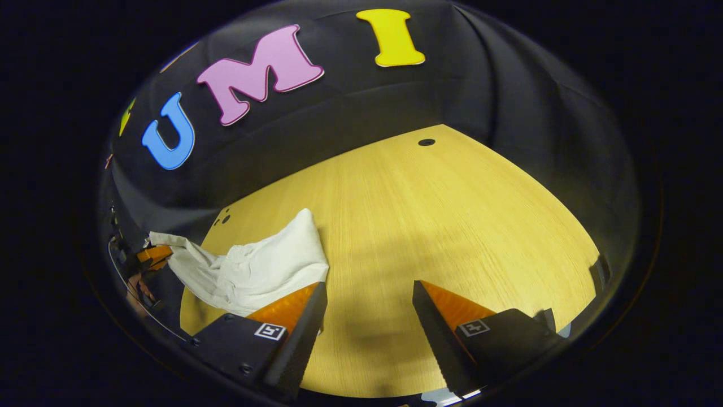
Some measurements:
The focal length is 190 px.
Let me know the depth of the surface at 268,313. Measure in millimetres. 87 mm
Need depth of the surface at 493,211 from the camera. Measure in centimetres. 26.2 cm
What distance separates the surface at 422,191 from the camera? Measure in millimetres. 364 mm
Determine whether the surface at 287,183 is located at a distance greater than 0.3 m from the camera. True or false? true
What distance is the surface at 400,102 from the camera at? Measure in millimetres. 489 mm
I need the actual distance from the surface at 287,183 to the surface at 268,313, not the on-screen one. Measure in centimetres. 62.9 cm
